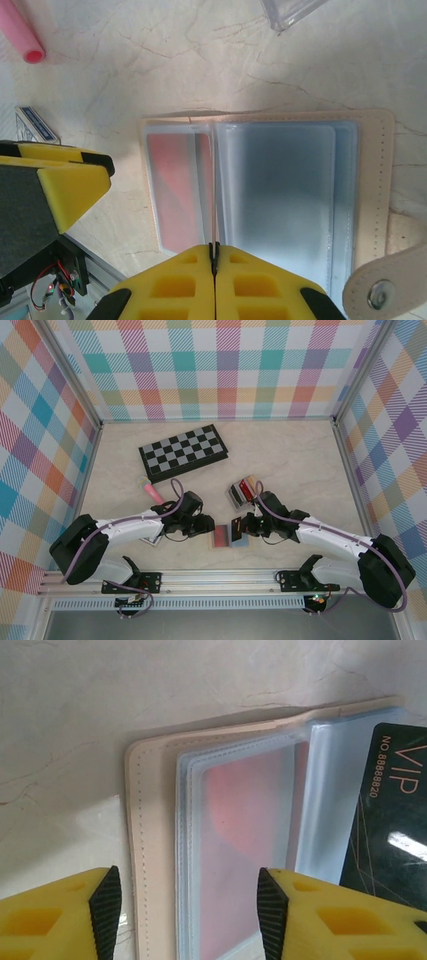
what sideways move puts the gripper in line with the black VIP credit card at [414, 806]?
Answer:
Right 8.9 centimetres.
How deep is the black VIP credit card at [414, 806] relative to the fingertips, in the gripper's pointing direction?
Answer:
Around 4.5 centimetres.
